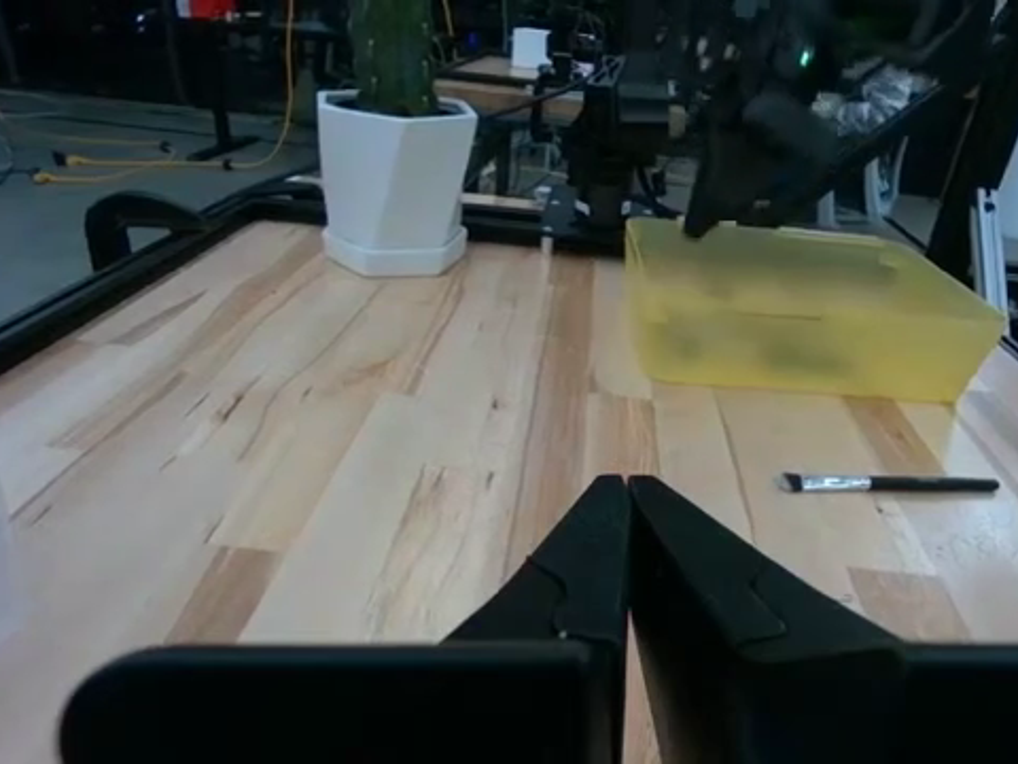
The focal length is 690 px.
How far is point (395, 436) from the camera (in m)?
0.400
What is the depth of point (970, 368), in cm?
48.0
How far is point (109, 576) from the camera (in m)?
0.291
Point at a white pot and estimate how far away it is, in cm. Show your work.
Location: (393, 160)
Edge pixels: (397, 117), (397, 274)
Size in pixels = 274 - 117 = 157 px
Real size ≈ 13.4 cm
Depth = focal length · real size / size in pixels = 690 · 13.4 / 157 = 58.9 cm
